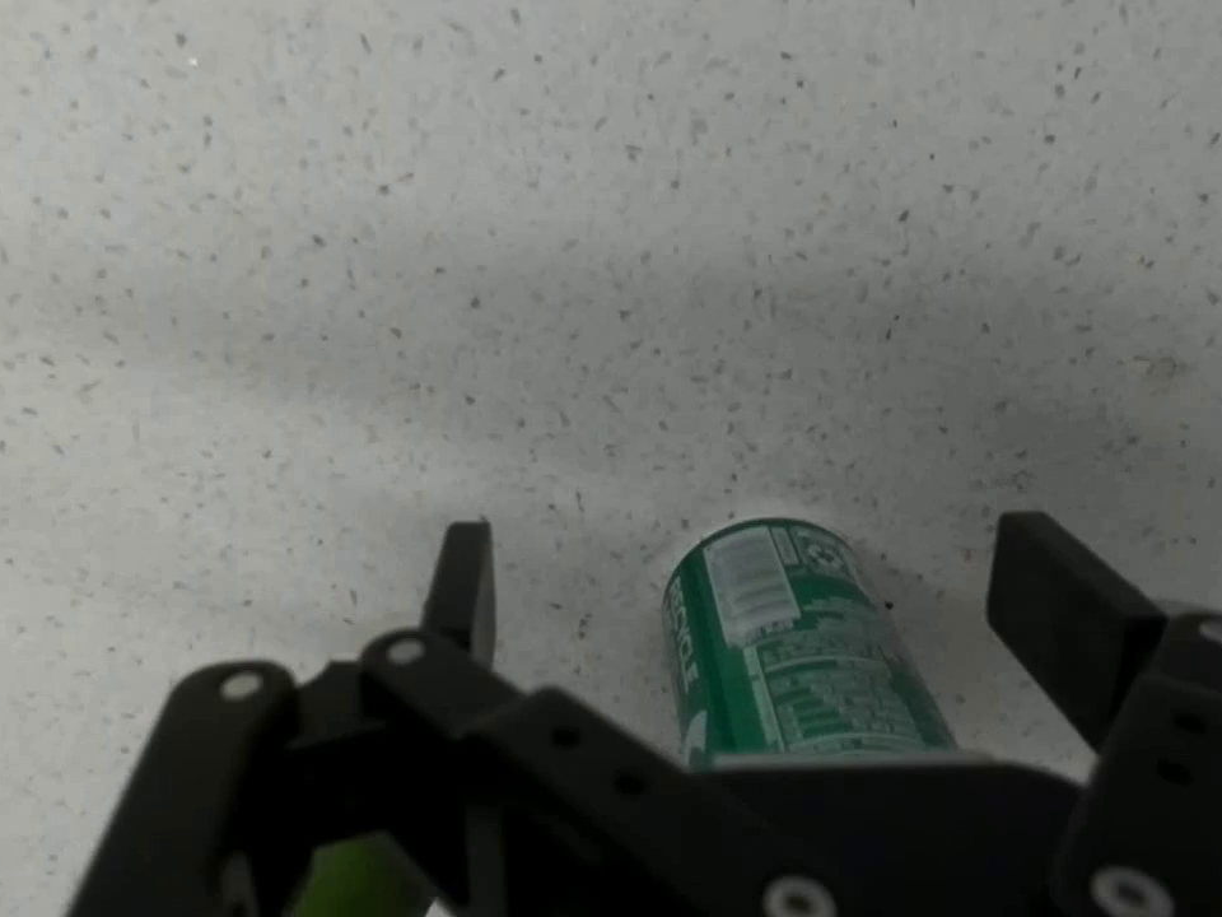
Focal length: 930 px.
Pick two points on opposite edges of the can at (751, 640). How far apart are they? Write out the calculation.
Real span ≈ 5.4 cm
Opposite edges: (668, 644), (897, 633)
Apparent span = √((897 - 668)² + (644 - 633)²) = 229 px
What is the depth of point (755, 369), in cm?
23.3
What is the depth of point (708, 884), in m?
0.070
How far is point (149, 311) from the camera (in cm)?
22.5
